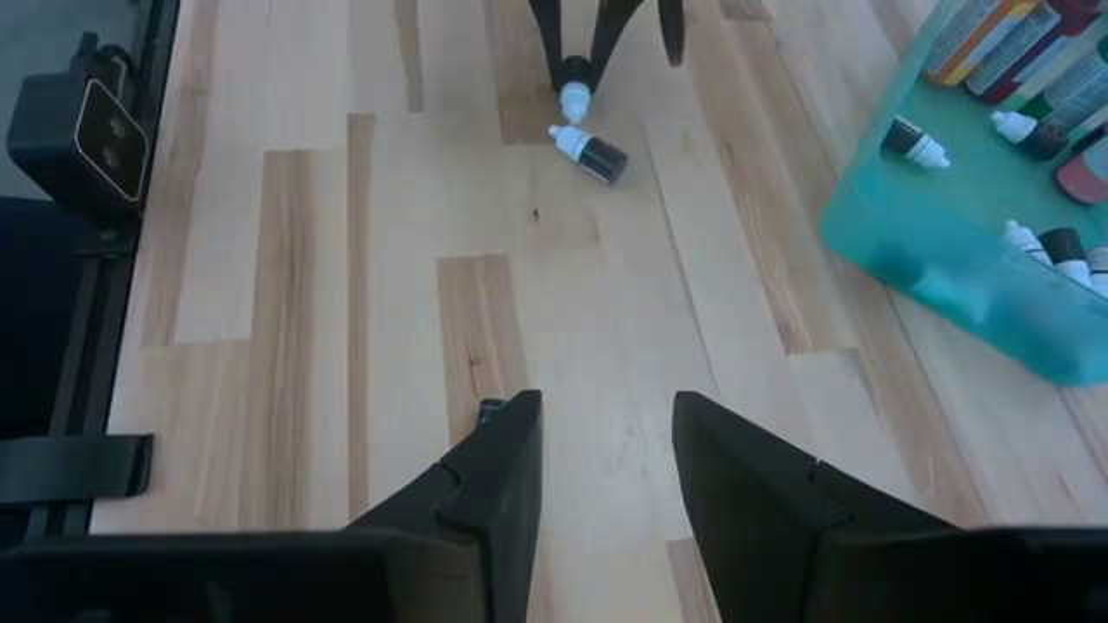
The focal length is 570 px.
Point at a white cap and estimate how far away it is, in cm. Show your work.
Position in the image: (1013, 123)
Endpoints: (992, 115), (1029, 133)
Size in pixels = √((1029 − 992)² + (133 − 115)²) = 41 px
Physical size ≈ 2.7 cm
Distance from the camera = focal length × physical size / size in pixels = 570 × 2.7 / 41 = 37.5 cm
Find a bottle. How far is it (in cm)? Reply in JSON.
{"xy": [975, 32], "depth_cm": 37.4}
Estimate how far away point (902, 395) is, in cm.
29.8
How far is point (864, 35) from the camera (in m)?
0.428
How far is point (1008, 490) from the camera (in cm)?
28.2
